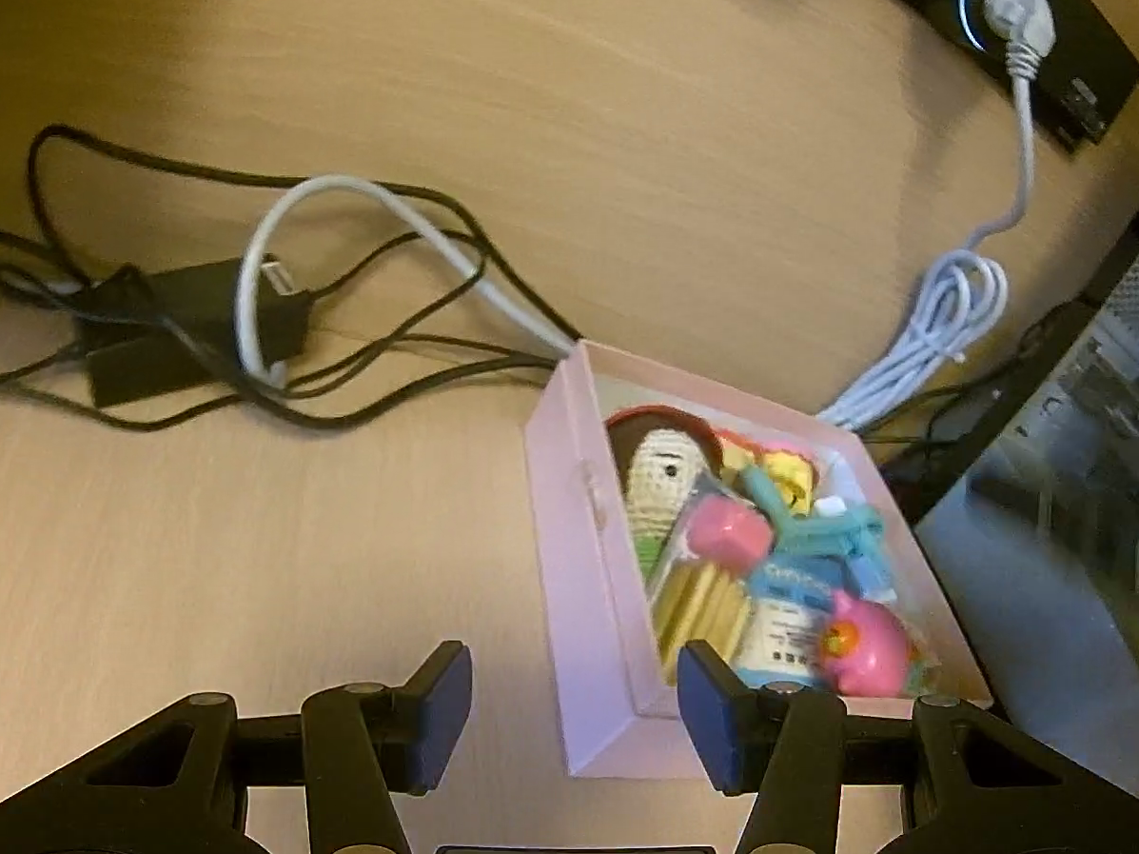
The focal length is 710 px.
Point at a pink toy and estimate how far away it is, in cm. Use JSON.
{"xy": [866, 645], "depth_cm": 25.5}
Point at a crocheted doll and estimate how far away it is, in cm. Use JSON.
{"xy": [659, 479], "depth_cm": 30.3}
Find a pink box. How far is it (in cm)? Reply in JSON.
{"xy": [575, 541], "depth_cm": 28.6}
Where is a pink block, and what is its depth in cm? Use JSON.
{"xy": [727, 533], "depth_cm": 27.8}
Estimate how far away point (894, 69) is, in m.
0.31
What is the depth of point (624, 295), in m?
0.39
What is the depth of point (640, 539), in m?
0.29
